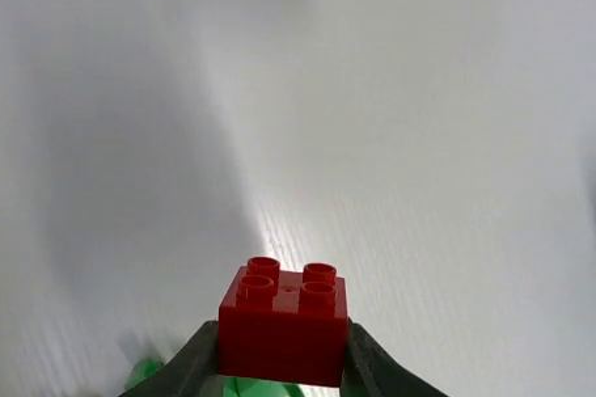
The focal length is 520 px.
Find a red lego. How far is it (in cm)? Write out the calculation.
Position in the image: (283, 320)
Opposite edges: (218, 313), (347, 327)
Span in pixels = sqrt((347 - 218)^2 + (327 - 313)^2) = 130 px
Actual span: about 3.1 cm
Distance = focal length * actual span / span in pixels = 520 * 3.1 / 130 = 12.4 cm
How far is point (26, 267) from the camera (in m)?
0.239
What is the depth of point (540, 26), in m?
0.269
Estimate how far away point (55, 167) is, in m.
0.237
